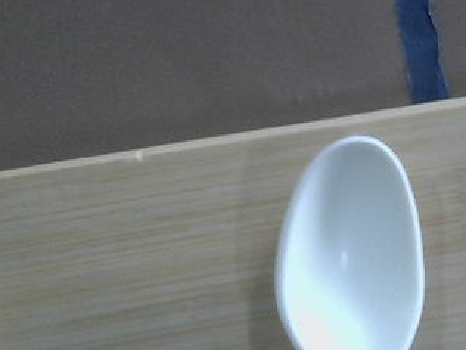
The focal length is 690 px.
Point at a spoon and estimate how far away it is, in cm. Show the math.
Position in the image: (350, 257)
Edges: (283, 322), (418, 322)
Span in the image = 418 - 283 = 135 px
True span ≈ 2.9 cm
Distance from the camera = focal length · true span / span in the image = 690 · 2.9 / 135 = 14.8 cm
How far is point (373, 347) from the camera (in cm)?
14.4
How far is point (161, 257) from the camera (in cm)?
15.4
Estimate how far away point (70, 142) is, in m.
0.168
